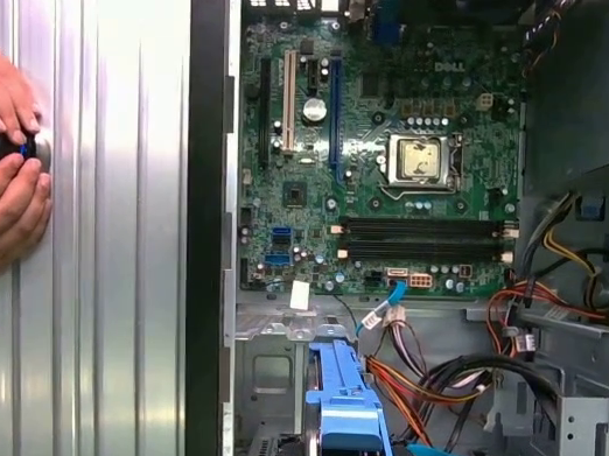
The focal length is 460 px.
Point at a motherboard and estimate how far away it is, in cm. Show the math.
Position in the image: (380, 146)
Edge pixels: (376, 292), (384, 37)
Apparent span = sqrt((384 - 376)^2 + (292 - 37)^2) = 255 px
True span: about 22.3 cm
Distance = focal length * true span / apparent span = 460 * 22.3 / 255 = 40.2 cm
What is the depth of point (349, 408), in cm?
14.1
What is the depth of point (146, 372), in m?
0.431
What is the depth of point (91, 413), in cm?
43.2
